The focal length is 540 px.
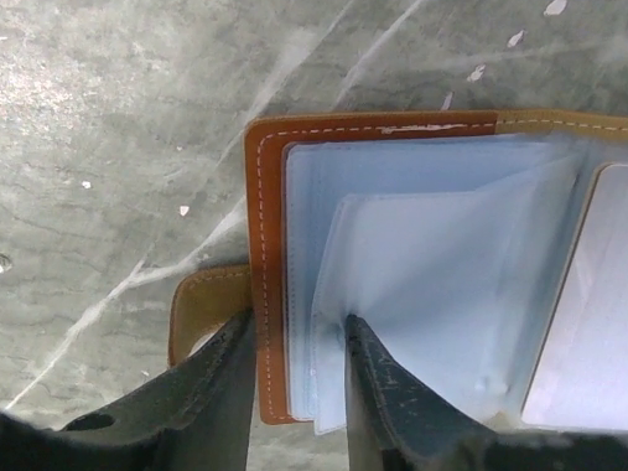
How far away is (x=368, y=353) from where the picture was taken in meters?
0.11

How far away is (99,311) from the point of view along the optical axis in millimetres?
147

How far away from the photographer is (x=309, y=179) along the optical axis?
126mm

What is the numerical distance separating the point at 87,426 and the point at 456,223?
0.304 ft

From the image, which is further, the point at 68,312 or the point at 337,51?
the point at 68,312

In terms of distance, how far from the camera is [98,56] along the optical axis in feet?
0.37

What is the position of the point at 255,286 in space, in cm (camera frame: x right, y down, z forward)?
(-1.5, 1.4, 14.0)

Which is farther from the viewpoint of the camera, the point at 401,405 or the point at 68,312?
the point at 68,312

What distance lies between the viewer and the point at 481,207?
5.08 inches

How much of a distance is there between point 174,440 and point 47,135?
0.09m

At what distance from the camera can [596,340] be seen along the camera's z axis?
0.15 metres

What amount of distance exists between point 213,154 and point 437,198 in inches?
2.12

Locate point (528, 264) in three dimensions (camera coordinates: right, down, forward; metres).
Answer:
(0.056, 0.008, 0.138)

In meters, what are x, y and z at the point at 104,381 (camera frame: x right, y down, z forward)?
(-0.063, 0.044, 0.161)

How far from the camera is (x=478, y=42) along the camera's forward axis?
0.386 ft

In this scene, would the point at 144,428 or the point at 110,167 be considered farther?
the point at 110,167

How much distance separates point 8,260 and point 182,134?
0.06 m

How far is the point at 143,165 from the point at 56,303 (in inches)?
1.93

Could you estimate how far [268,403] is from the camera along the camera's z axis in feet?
0.54

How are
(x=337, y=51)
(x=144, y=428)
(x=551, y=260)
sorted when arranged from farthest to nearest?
1. (x=551, y=260)
2. (x=337, y=51)
3. (x=144, y=428)

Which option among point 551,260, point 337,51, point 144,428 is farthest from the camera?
point 551,260

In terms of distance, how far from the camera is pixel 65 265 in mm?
138

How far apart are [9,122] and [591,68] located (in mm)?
131
